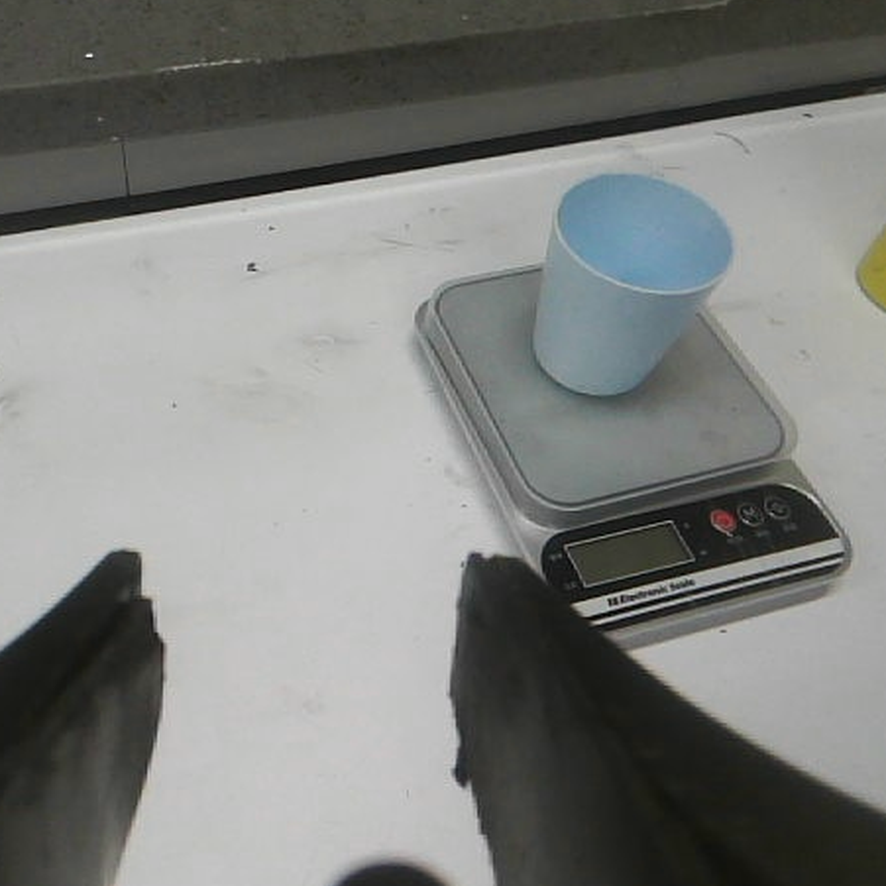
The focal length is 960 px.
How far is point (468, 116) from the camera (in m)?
0.602
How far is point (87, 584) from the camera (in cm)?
10.8
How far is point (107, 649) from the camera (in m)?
0.097
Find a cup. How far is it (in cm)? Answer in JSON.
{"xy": [639, 252], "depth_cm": 44.7}
